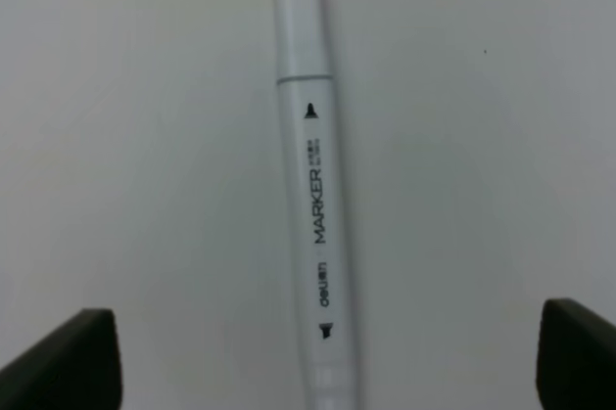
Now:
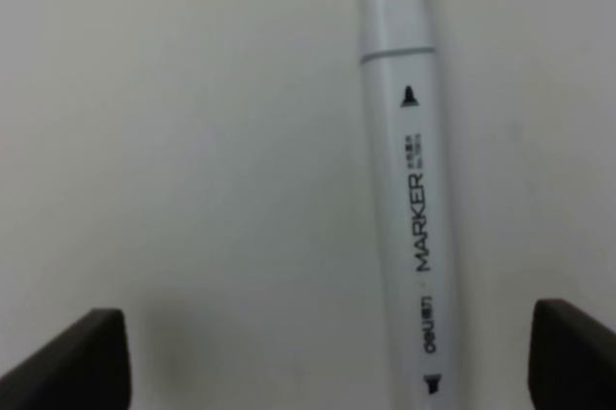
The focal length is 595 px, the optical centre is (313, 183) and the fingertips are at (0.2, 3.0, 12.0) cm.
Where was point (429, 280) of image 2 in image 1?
[324, 250]
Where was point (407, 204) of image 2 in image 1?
[308, 192]
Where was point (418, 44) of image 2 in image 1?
[319, 72]
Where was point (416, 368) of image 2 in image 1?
[313, 318]
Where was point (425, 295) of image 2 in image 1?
[321, 261]
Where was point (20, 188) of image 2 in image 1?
out of view
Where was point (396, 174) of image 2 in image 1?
[300, 169]
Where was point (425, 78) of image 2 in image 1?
[324, 98]
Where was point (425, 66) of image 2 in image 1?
[324, 88]
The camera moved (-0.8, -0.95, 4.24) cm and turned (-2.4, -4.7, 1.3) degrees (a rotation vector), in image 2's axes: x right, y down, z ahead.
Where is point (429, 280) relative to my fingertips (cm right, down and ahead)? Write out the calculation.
Match in image 1: (324, 250)
Lens distortion: small
Without the rotation = (324, 250) rotated by (2.4, 4.7, -1.3) degrees = (374, 224)
Disparity in y = 224 − 280 = -56 px
Pixels from centre = 224 − 183 = 41 px
Depth = (focal length × move down − pixels from centre × move ahead) / disparity = (595 × (-0.95) − 41 × 4.24) / (-56) = (-565.25 − 173.84) / (-56) = -739.09 / (-56) = 13.2 cm
Right of the camera = (x − centre x) × depth / focal length = (429 − 313) × 13.2 / 595 = 2.6 cm
Down from the camera = (y − centre y) × depth / focal length = (280 − 183) × 13.2 / 595 = 2.2 cm
Offset = (right, down, depth) − fingertips = (2.6, 2.2, 13.2) − (0.2, 3.0, 12.0) = (2.4, -0.8, 1.2) cm
Between the fingers? maybe
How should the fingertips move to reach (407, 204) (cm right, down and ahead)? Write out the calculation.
Match in image 1: (308, 192)
Lens distortion: small
Without the rotation = (308, 192) rotated by (2.4, 4.7, -1.3) degrees = (357, 167)
Disparity in x = 357 − 407 = -50 px
Pixels from centre = 357 − 313 = 44 px
Depth = (focal length × move right − pixels from centre × move ahead) / disparity = (595 × (-0.8) − 44 × 4.24) / (-50) = (-476 − 186.56) / (-50) = -662.56 / (-50) = 13.3 cm
Right of the camera = (x − centre x) × depth / focal length = (407 − 313) × 13.3 / 595 = 2.1 cm
Down from the camera = (y − centre y) × depth / focal length = (204 − 183) × 13.3 / 595 = 0.5 cm
Offset = (right, down, depth) − fingertips = (2.1, 0.5, 13.3) − (0.2, 3.0, 12.0) = (1.9, -2.5, 1.3) cm
Between the fingers? no
